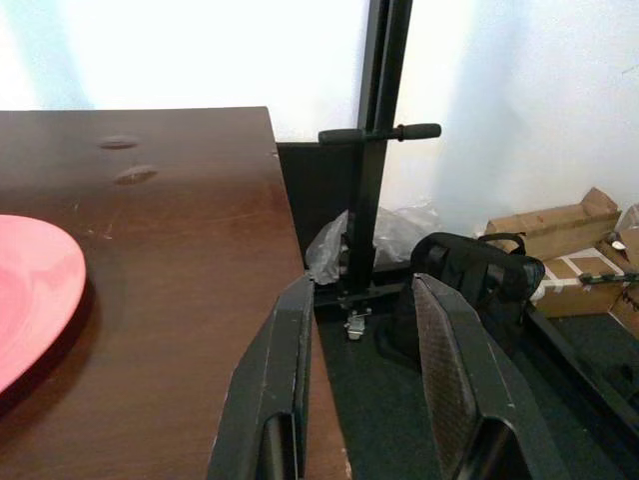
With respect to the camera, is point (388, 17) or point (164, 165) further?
point (388, 17)

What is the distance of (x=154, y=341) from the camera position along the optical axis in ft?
0.74

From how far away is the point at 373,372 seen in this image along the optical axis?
0.99m

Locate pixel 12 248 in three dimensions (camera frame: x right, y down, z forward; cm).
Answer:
(-21.8, 0.9, 28.1)

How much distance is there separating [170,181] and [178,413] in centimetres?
26.1

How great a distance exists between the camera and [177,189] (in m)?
0.38

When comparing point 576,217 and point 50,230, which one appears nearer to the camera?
point 50,230

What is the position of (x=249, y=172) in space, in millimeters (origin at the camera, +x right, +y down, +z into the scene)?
(-74, -66, 417)

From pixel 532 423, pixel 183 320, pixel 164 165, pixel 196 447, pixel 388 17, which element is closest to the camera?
pixel 532 423

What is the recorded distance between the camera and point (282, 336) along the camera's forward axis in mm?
81

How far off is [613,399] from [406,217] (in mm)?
598

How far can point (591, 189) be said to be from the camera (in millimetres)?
1199

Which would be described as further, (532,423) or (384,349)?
(384,349)

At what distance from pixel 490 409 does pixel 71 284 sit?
0.26 metres

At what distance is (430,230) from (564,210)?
0.42 metres

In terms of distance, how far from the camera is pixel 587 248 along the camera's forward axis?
3.832ft

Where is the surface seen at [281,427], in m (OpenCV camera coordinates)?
(-0.006, 0.031, 0.065)

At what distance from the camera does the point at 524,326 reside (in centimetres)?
100.2

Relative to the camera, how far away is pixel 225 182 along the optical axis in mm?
398

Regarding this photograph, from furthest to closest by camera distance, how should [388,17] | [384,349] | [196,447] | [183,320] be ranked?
[384,349]
[388,17]
[183,320]
[196,447]

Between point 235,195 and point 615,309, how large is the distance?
3.994 ft

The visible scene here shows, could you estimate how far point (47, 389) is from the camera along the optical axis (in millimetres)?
200
